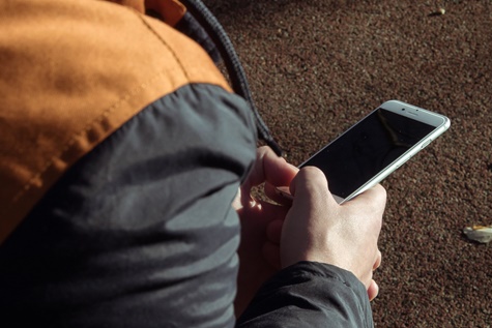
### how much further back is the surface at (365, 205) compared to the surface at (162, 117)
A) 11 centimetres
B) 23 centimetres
B

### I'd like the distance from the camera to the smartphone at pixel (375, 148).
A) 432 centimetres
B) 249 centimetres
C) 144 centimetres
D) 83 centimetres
D

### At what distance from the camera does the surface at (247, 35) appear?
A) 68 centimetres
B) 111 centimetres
B

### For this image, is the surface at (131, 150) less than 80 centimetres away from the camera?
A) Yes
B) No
A

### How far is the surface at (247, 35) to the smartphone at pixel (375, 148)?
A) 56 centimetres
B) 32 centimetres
B

